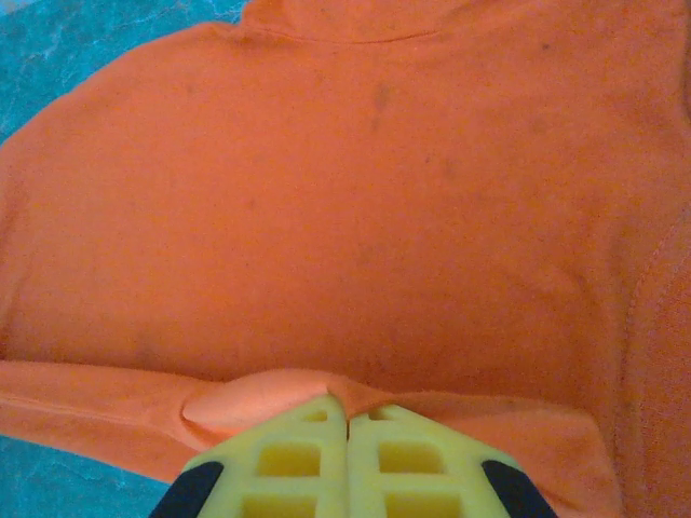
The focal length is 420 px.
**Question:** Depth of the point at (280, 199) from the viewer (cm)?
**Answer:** 25.7 centimeters.

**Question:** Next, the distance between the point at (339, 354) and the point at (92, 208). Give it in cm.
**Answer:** 25.2 centimeters.

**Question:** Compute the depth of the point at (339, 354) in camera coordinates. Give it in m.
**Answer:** 0.235 meters.

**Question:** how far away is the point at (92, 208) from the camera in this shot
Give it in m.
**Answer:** 0.345 meters.

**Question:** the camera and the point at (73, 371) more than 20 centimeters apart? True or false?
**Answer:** True.

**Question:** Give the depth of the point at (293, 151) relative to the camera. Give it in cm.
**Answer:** 25.4 centimeters.

